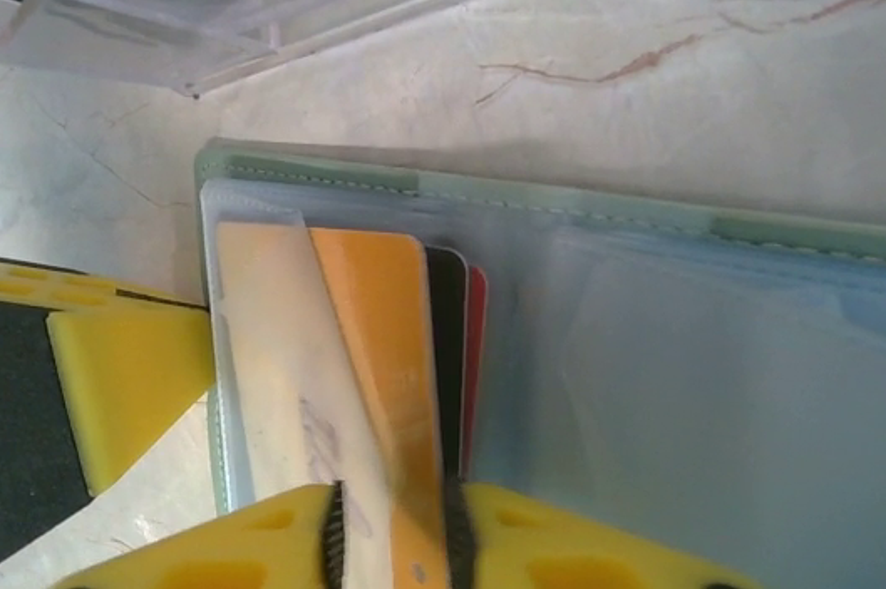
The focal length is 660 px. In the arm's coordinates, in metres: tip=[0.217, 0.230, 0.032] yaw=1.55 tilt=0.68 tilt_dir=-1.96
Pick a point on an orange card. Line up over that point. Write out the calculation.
Orange card: at (381, 353)
Going straight down, the gripper lands at: (427, 491)
Gap right in the image ≈ -0.007 m
Gap up in the image ≈ 0.021 m
Image right, in the arm's axes = (cos(yaw), sin(yaw)) = (cos(1.55), sin(1.55)) = (0.021, 1.000)
Image up, in the arm's axes = (-sin(yaw), cos(yaw)) = (-1.000, 0.021)
Move = gap right × image right + gap up × image up = -0.007 × (0.021, 1.000) + 0.021 × (-1.000, 0.021) = (-0.021, -0.007) m
Goal = tip + move = (0.217, 0.230) + (-0.021, -0.007) = (0.196, 0.223) m
Distance to move = √((-0.021)² + (-0.007)²) = 0.022 m
Lined up already (within 0.02 m)? 0.022 ≥ 0.02, so no
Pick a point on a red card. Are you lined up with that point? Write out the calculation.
Red card: at (478, 353)
Going straight down, the gripper lands at: (427, 491)
Gap right in the image ≈ 0.005 m
Gap up in the image ≈ 0.020 m
Image right, in the arm's axes = (cos(yaw), sin(yaw)) = (cos(1.55), sin(1.55)) = (0.021, 1.000)
Image up, in the arm's axes = (-sin(yaw), cos(yaw)) = (-1.000, 0.021)
Move = gap right × image right + gap up × image up = 0.005 × (0.021, 1.000) + 0.020 × (-1.000, 0.021) = (-0.020, 0.005) m
Goal = tip + move = (0.217, 0.230) + (-0.020, 0.005) = (0.197, 0.235) m
Distance to move = √((-0.020)² + 0.005²) = 0.021 m
Lined up (within 0.02 m)? 0.021 ≥ 0.02, so no
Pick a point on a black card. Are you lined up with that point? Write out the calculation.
Black card: at (446, 335)
Going straight down, the gripper lands at: (427, 491)
Gap right in the image ≈ 0.001 m
Gap up in the image ≈ 0.024 m
Image right, in the arm's axes = (cos(yaw), sin(yaw)) = (cos(1.55), sin(1.55)) = (0.021, 1.000)
Image up, in the arm's axes = (-sin(yaw), cos(yaw)) = (-1.000, 0.021)
Move = gap right × image right + gap up × image up = 0.001 × (0.021, 1.000) + 0.024 × (-1.000, 0.021) = (-0.024, 0.002) m
Goal = tip + move = (0.217, 0.230) + (-0.024, 0.002) = (0.193, 0.232) m
Distance to move = √((-0.024)² + 0.002²) = 0.024 m
Lined up (within 0.02 m)? 0.024 ≥ 0.02, so no
